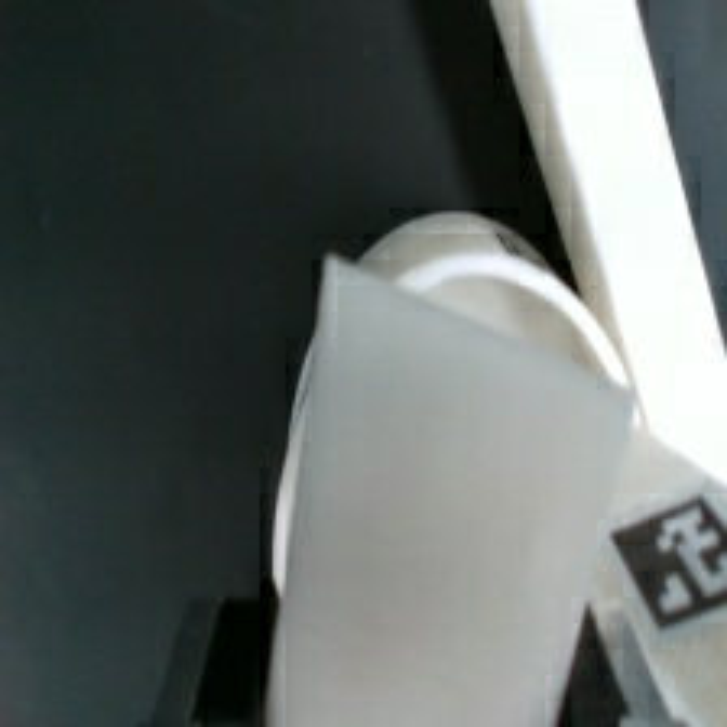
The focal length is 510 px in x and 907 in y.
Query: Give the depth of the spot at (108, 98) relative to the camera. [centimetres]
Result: about 14.2cm
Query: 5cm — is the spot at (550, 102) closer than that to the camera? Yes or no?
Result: no
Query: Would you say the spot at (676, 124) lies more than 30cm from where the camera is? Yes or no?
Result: no
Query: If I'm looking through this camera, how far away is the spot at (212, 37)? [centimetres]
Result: about 13.9cm
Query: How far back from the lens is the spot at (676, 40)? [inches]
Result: about 5.5in
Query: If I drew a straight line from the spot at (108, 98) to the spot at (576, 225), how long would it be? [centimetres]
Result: about 12.7cm
